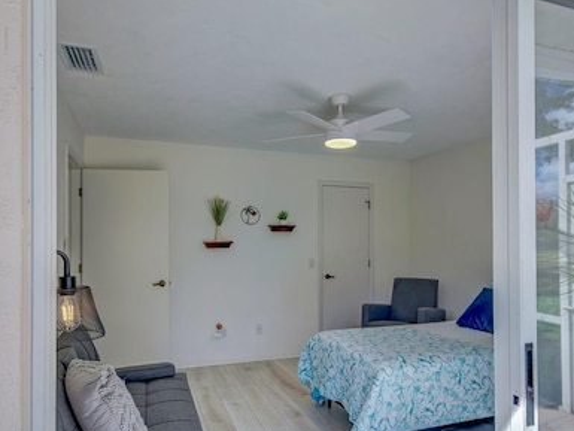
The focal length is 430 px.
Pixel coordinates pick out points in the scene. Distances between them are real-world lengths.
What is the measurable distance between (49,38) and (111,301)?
12.7 ft

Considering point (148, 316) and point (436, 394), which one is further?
point (148, 316)

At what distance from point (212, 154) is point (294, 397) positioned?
268cm

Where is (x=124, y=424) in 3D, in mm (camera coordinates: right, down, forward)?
(-671, 875, 1851)

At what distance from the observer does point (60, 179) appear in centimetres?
333

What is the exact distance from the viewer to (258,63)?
8.33ft

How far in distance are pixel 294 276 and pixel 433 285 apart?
1630 mm

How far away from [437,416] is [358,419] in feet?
1.89

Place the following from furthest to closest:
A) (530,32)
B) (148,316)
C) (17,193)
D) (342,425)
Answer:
(148,316) → (342,425) → (530,32) → (17,193)

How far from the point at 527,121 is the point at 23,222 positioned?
1114mm

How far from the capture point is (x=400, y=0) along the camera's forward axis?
1.82 m

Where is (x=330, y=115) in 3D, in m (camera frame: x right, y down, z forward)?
(0.37, -0.82, 3.53)

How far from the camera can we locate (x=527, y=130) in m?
1.05

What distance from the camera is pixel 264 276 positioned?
5.03m

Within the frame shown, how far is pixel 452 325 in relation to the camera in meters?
3.79

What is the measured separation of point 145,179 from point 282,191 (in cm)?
154

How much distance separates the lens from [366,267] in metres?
5.43

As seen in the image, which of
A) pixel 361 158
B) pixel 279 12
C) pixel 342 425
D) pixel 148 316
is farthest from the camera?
pixel 361 158

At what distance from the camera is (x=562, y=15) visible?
1.15m

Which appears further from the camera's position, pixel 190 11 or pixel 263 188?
pixel 263 188

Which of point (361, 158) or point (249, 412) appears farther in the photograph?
point (361, 158)

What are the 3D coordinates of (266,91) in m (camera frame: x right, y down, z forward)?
(-0.13, -0.86, 3.03)

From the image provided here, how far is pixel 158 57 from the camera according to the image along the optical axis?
2.50 meters
